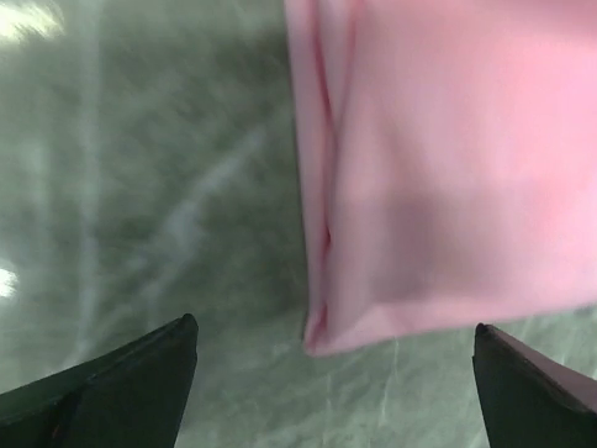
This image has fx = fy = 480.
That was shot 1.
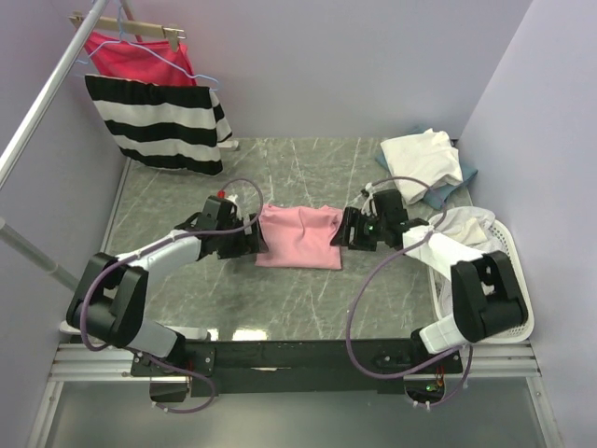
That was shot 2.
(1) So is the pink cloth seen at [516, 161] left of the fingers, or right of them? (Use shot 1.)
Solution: right
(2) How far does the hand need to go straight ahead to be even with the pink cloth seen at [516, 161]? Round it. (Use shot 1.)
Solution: 2 inches
